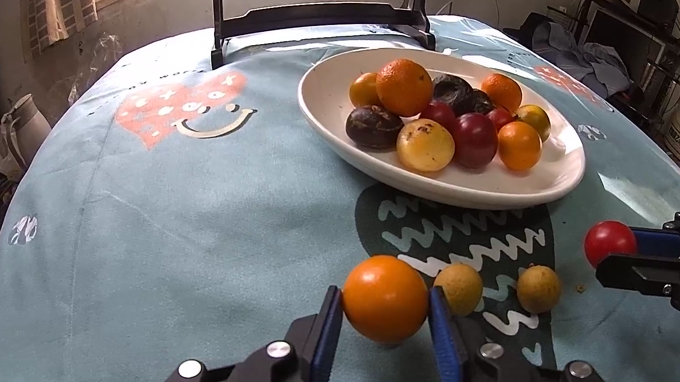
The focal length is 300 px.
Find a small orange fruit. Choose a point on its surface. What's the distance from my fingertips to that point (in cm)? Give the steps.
Where the fingertips would meet: pixel (383, 294), depth ≈ 13.1 cm
Small orange fruit: pixel (385, 295), depth ≈ 10.8 cm
Forward = object depth - fingertip depth = 10.8 - 13.1 = -2.3 cm
Right of the fingertips ≈ 0.1 cm
Down from the fingertips ≈ -0.6 cm
Total distance = √(forward² + right² + down²) = √((-2.3)² + 0.1² + (-0.6)²) = 2.4 cm
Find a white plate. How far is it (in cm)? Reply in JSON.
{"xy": [330, 92], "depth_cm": 26.0}
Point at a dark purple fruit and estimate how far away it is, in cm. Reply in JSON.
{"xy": [374, 127], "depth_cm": 20.0}
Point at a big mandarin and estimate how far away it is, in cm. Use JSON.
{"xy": [502, 89], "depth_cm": 26.9}
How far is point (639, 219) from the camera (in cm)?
21.3
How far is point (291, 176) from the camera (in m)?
0.196
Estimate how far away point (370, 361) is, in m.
0.126
